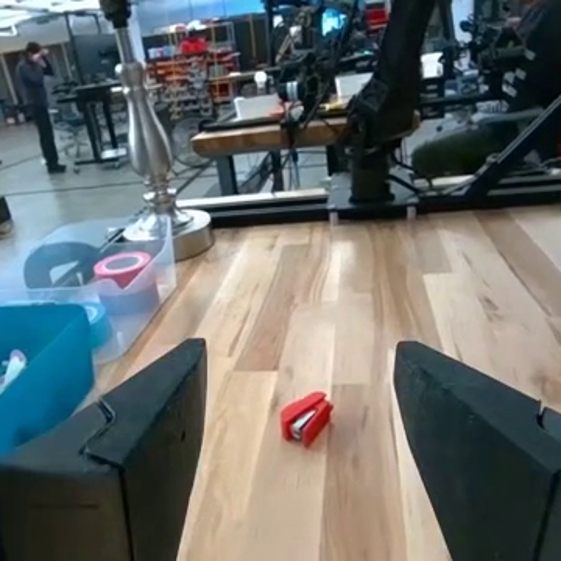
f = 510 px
Q: Before grasping the blue tape roll at (100,334), does the gripper need to go left? (yes/no)
A: Yes.
Q: what is distance of the blue tape roll at (100,334) to the camera
Give it in millimetres.
A: Somewhere near 457 mm.
